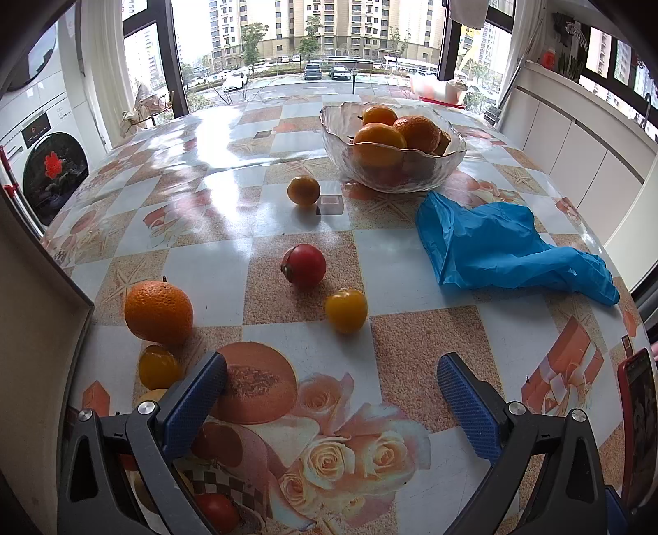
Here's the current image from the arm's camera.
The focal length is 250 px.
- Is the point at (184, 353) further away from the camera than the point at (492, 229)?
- no
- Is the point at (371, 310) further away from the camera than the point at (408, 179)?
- no
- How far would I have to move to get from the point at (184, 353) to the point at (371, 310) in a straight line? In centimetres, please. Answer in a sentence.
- A string stretched from the point at (184, 353) to the point at (371, 310) would measure 10.2 centimeters.
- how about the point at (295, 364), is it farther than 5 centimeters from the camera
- yes
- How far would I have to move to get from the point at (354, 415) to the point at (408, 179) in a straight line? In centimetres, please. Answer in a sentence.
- The point at (354, 415) and the point at (408, 179) sit about 15.3 centimeters from each other.
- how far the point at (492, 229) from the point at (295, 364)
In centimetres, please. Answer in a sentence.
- A straight line from the point at (492, 229) to the point at (295, 364) would be 14.6 centimeters long.
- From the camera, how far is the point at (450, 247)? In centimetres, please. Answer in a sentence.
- The camera is separated from the point at (450, 247) by 11.9 centimeters.
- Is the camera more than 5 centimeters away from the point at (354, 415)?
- yes
